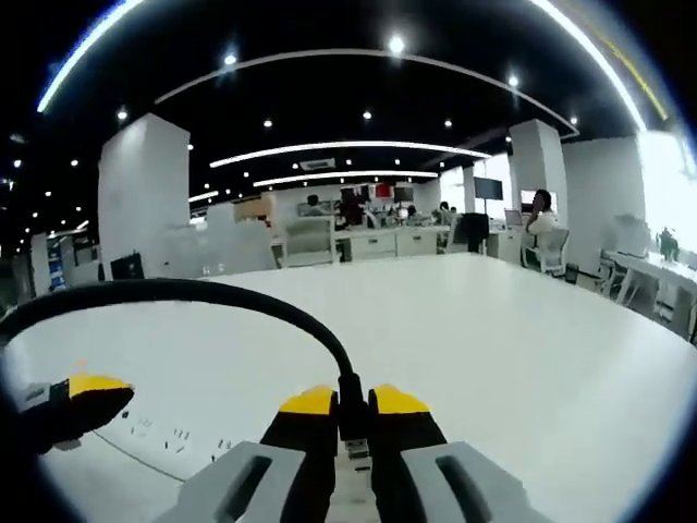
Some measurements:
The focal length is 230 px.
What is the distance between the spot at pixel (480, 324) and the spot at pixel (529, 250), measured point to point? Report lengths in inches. 106.5in
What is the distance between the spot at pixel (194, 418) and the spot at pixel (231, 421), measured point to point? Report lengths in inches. 1.4in
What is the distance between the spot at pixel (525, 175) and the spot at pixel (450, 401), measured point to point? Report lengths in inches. 174.3in
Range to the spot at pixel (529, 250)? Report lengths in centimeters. 210.8cm
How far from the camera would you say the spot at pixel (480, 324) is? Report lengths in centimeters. 25.6cm
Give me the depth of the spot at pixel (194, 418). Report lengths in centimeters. 12.5cm
